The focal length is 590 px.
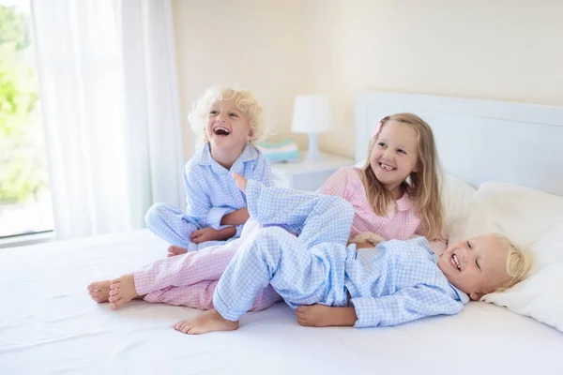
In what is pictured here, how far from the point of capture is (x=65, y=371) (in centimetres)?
141

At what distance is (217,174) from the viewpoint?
7.65 feet

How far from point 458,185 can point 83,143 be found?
1.86 meters

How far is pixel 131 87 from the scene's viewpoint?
304cm

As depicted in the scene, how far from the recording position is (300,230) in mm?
1917

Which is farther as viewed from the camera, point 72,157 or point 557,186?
point 72,157

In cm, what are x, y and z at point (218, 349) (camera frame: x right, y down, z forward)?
(-16, 41, 149)

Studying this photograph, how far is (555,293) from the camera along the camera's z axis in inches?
63.5

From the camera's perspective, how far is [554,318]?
5.20ft

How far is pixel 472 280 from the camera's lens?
1743mm

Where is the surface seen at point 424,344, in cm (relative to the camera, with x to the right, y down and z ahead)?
(36, 40, 151)

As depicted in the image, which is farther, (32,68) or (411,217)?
(32,68)

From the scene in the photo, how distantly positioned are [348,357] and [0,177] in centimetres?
263

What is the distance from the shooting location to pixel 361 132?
3.04 metres

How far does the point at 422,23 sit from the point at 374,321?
61.1 inches

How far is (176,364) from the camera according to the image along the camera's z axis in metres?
1.42

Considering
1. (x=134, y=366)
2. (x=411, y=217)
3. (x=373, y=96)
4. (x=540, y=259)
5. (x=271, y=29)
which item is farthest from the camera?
(x=271, y=29)

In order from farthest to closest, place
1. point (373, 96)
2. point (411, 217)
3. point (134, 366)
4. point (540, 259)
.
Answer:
point (373, 96) → point (411, 217) → point (540, 259) → point (134, 366)

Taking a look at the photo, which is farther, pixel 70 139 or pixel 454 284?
pixel 70 139

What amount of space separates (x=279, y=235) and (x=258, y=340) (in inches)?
11.1

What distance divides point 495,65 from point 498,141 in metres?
0.31

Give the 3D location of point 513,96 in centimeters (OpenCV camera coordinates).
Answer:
(89, -35, 227)

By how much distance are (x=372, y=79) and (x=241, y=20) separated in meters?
0.85
